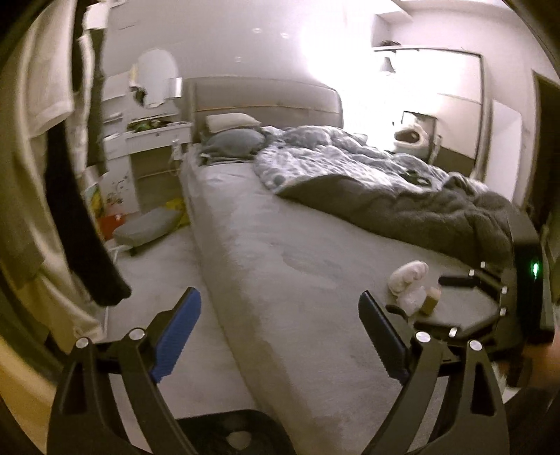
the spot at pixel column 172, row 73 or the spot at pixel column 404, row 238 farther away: spot at pixel column 172, row 73
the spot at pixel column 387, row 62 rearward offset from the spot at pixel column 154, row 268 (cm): 87
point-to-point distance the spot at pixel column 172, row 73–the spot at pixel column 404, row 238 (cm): 190
